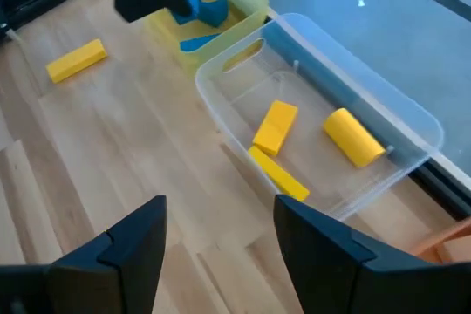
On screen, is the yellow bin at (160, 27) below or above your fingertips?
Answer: Above
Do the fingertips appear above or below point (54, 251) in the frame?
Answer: Above
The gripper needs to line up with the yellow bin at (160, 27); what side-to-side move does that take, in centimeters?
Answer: Left: 7 cm
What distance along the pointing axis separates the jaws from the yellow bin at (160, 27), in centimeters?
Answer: Approx. 40 cm
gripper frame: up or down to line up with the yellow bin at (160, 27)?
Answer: Up
